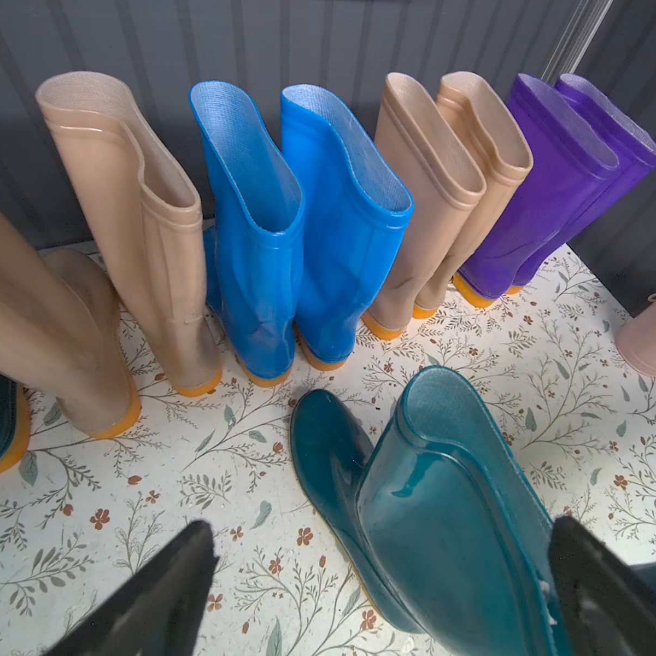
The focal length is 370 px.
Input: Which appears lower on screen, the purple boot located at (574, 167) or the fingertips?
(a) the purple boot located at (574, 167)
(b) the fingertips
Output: b
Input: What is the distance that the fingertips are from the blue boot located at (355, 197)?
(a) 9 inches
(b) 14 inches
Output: a
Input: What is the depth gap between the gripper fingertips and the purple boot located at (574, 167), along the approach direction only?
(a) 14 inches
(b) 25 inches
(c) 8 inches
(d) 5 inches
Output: a
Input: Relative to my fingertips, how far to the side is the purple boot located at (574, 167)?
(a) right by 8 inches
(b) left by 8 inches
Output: a
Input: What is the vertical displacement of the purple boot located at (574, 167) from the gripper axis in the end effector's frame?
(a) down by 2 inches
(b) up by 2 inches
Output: b
